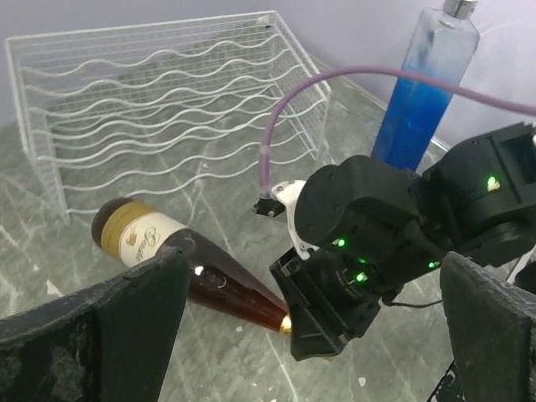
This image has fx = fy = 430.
State the lateral offset of the blue bottle @ (445, 39) with respect to the gripper tips.

Right 0.135 metres

How far past the fingertips, in the pointing direction, is the blue bottle @ (445, 39)?

Roughly 0.385 metres

How far does the camera sit from the wine bottle @ (133, 231)?

Roughly 0.484 metres

In order to align with the wine bottle @ (133, 231), should the arm translate left or right?

Left

